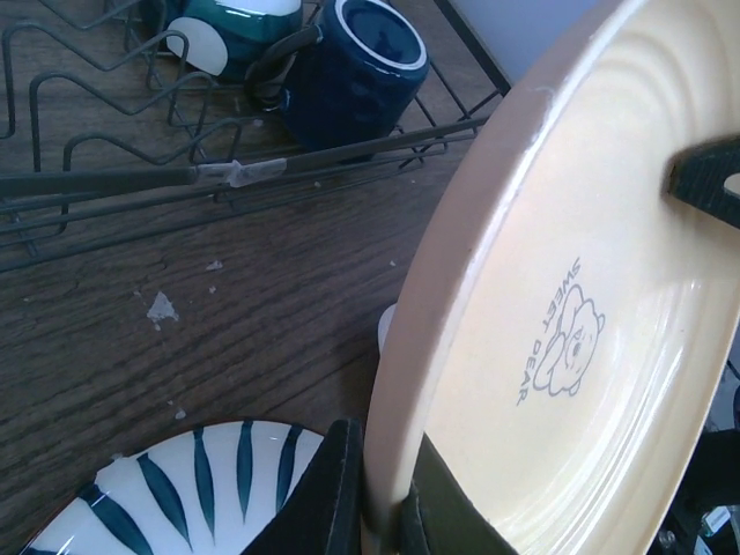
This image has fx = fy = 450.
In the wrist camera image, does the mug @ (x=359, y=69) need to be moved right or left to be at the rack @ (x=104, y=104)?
left
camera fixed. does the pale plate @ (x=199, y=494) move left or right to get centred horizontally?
right
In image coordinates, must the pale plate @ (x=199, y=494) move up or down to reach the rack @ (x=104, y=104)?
up
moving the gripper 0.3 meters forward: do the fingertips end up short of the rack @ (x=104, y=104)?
no
